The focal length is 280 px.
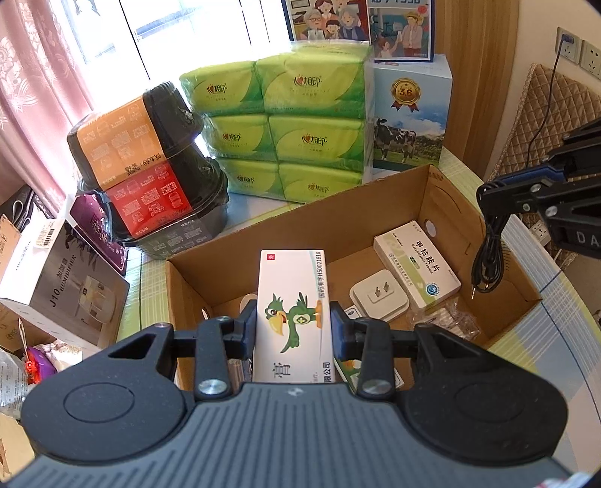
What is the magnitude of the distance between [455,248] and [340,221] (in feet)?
0.506

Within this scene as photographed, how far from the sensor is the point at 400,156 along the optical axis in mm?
460

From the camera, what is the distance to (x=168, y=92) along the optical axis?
28.9cm

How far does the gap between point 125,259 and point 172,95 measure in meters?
0.313

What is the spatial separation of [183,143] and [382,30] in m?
0.326

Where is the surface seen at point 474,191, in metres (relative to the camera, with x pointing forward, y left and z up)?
(0.432, -0.329, 0.086)

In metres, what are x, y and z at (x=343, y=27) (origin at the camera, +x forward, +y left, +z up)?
(0.312, -0.070, 0.302)

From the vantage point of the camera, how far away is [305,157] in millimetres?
387

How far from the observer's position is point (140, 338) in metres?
0.080

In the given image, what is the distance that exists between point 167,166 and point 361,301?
0.981 feet

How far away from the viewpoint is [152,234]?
373mm

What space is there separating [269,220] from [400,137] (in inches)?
11.43

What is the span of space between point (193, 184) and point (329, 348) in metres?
0.315

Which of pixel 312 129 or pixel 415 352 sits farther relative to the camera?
pixel 312 129

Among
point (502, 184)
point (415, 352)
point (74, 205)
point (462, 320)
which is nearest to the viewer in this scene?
point (415, 352)

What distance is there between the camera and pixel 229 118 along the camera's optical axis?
37.3 centimetres

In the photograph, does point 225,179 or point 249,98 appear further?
point 225,179

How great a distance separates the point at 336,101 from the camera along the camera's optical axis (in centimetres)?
29.8

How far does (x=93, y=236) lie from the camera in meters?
0.359

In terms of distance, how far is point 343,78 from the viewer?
0.891 ft

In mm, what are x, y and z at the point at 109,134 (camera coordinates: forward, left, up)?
(268, 225, 127)

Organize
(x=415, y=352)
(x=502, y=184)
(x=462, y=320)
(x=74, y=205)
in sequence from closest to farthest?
(x=415, y=352)
(x=502, y=184)
(x=462, y=320)
(x=74, y=205)

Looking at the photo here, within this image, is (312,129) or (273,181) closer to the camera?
(312,129)
